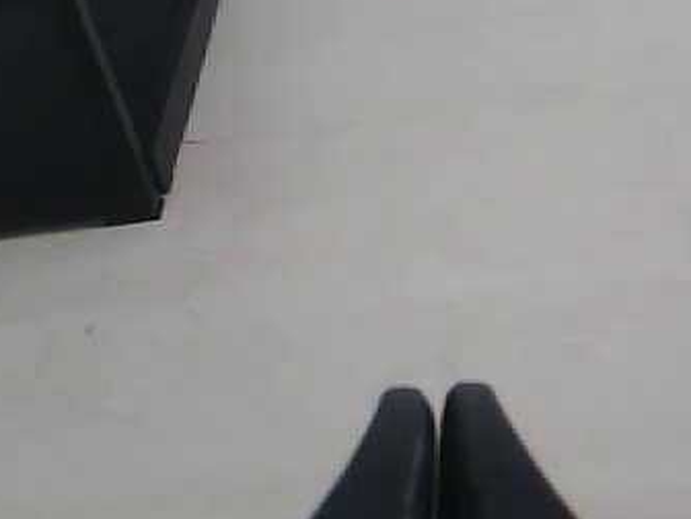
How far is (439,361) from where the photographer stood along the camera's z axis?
351mm

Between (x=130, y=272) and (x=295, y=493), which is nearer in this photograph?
(x=295, y=493)

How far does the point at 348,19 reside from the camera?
54.8 centimetres

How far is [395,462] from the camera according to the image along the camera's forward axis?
97mm

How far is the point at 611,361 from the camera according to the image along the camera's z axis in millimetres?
336

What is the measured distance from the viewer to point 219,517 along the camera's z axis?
322mm

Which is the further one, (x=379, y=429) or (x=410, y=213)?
(x=410, y=213)

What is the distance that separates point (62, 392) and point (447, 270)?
14.4 centimetres

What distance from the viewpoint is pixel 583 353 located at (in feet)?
1.118

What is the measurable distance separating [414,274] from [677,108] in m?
0.148

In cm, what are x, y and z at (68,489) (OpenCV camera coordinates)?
(-8.7, 7.3, 34.3)

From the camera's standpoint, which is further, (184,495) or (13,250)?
(13,250)

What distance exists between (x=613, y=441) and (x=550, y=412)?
0.023 m

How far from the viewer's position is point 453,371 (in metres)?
0.346

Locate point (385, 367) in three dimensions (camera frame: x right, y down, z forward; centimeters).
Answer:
(1.4, 3.7, 35.4)

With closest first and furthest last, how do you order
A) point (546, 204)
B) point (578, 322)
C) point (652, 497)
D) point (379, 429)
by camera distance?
point (379, 429)
point (652, 497)
point (578, 322)
point (546, 204)

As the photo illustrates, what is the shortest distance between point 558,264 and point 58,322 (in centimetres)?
19.2

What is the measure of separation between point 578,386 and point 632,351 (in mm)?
23

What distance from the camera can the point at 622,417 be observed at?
318 mm

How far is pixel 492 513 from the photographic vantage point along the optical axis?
0.088m

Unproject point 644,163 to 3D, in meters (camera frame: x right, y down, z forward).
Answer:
(0.124, -0.039, 0.410)

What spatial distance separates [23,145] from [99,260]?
0.085m

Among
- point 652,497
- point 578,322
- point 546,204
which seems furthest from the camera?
point 546,204
